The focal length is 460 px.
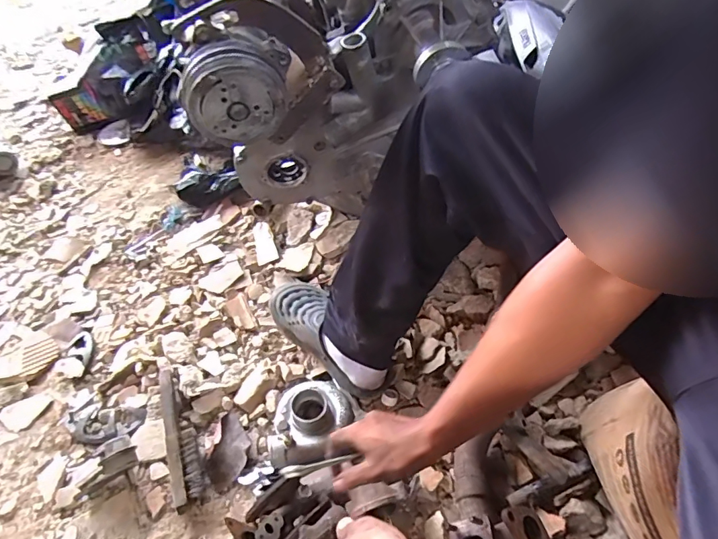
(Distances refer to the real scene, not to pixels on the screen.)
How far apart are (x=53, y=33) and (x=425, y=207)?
2.015 metres

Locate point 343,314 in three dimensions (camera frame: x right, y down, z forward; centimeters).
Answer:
(-2.4, 7.1, 72.3)

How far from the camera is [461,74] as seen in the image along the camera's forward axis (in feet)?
1.667

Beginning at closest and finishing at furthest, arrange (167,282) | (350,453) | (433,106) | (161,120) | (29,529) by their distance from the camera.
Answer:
(433,106) < (350,453) < (29,529) < (167,282) < (161,120)

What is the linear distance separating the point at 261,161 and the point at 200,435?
0.469m

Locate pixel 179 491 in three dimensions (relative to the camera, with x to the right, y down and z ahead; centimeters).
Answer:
(-26.7, 33.0, 67.8)

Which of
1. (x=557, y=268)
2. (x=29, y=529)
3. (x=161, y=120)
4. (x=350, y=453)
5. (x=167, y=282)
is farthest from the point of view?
(x=161, y=120)

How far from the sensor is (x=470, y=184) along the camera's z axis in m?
0.513

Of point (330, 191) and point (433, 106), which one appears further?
point (330, 191)

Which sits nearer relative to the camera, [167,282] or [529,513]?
[529,513]

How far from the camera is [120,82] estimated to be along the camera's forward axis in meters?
1.413

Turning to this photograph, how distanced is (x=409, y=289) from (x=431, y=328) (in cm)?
25.8

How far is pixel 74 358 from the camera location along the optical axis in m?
0.870

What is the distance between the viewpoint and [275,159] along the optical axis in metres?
0.779

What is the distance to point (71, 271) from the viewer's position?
105.2 cm

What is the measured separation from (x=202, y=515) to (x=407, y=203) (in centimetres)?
54.9

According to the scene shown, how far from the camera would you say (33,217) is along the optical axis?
1172mm

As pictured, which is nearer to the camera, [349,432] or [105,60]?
[349,432]

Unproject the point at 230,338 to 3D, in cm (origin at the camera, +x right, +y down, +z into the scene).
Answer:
(-25.1, 13.6, 90.2)

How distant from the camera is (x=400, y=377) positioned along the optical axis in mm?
827

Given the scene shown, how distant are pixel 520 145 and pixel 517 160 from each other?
0.052ft

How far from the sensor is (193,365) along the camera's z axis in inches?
33.47

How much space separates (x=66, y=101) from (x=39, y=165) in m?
0.201
